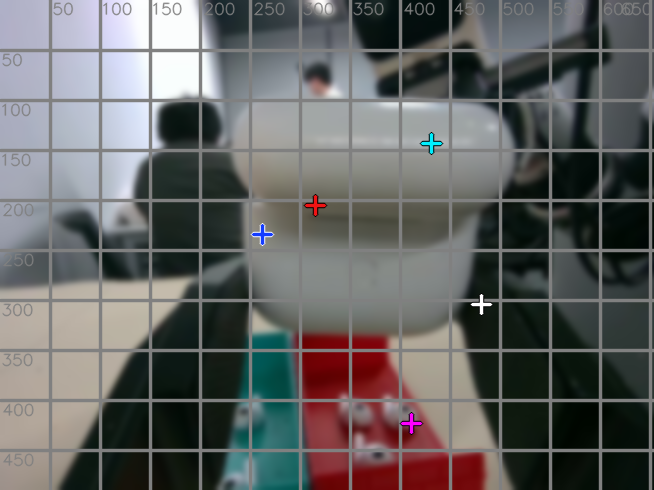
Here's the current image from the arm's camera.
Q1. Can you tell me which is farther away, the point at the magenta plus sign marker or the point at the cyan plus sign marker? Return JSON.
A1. {"estimate": "point at the magenta plus sign marker"}

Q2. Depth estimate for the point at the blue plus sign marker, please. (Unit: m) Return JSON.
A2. {"estimate_m": 0.087}

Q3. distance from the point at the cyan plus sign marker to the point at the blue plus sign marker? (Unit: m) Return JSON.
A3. {"estimate_m": 0.040}

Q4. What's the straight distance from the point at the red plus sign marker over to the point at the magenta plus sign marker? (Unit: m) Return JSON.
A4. {"estimate_m": 0.230}

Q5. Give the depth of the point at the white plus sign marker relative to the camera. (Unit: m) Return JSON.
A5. {"estimate_m": 0.087}

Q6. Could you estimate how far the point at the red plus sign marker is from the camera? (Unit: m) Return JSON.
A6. {"estimate_m": 0.078}

